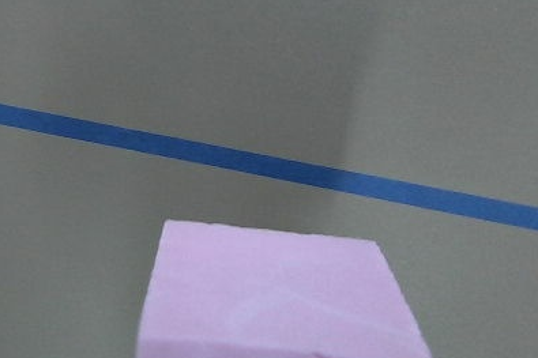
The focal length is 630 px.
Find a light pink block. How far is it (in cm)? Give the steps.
Position in the image: (270, 326)
Opposite edges: (140, 321), (414, 321)
Apparent size = 414 - 140 = 274 px
Real size ≈ 5.3 cm
Depth = focal length · real size / apparent size = 630 · 5.3 / 274 = 12.2 cm
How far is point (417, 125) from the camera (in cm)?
28.0
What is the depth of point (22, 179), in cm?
30.6
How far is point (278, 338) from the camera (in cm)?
11.6
